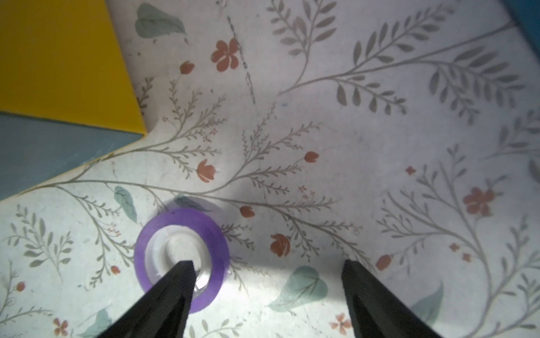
how far left right up down to get on the purple tape roll
(in inches)
Answer:
1.7 in to the left / 0.6 in up
How far past the fingertips, in the pointing direction, is the purple tape roll in inches?
Answer:
0.8 in
